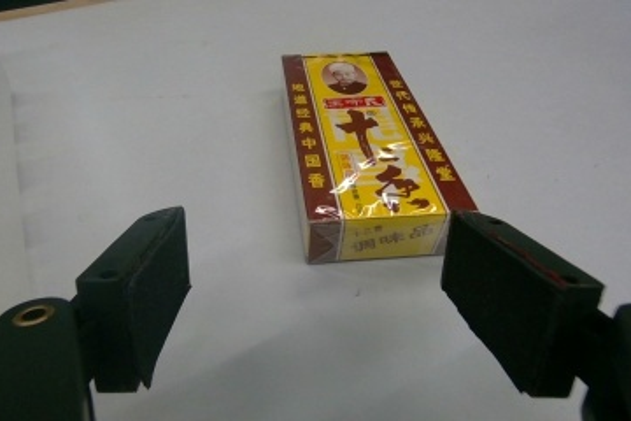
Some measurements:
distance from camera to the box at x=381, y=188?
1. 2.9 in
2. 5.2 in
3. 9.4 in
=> 2
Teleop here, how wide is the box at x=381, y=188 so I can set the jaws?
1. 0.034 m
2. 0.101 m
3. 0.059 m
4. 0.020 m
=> 3
